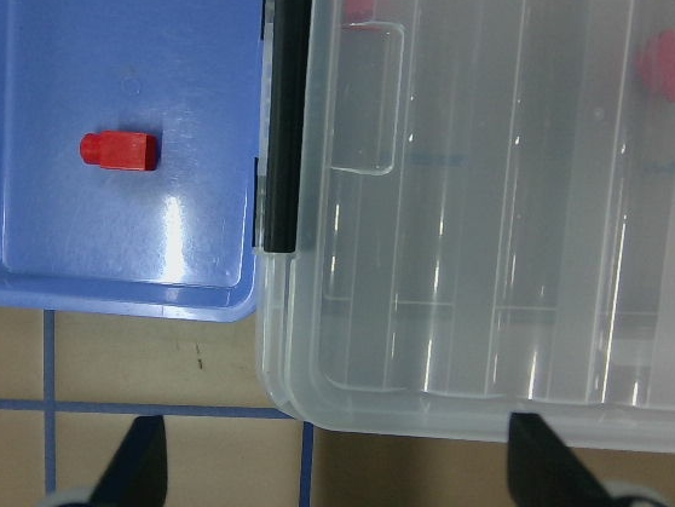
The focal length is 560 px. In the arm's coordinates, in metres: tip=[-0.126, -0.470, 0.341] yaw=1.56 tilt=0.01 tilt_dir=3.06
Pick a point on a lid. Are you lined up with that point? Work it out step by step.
Lid: at (98, 29)
Spot straight below the gripper: (317, 288)
Error right in the image ≈ -0.182 m
Error up in the image ≈ 0.191 m
Image right, in the arm's axes = (cos(yaw), sin(yaw)) = (cos(1.56), sin(1.56)) = (0.011, 1.000)
Image up, in the arm's axes = (-sin(yaw), cos(yaw)) = (-1.000, 0.011)
Move = error right × image right + error up × image up = -0.182 × (0.011, 1.000) + 0.191 × (-1.000, 0.011) = (-0.193, -0.180) m
Target = tip + move = (-0.126, -0.470) + (-0.193, -0.180) = (-0.319, -0.650) m
Distance to move = √((-0.193)² + (-0.180)²) = 0.264 m
Lined up (within 0.02 m)? 0.264 ≥ 0.02, so no
